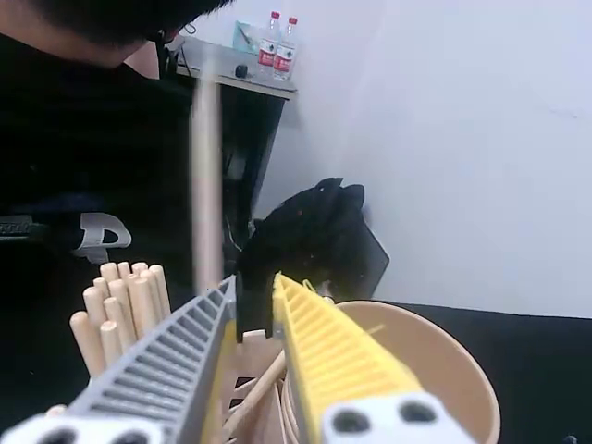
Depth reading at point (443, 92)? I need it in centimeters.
95.2 cm
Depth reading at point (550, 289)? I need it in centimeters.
70.2 cm
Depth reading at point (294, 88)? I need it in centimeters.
135.8 cm
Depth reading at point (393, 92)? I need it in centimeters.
110.7 cm
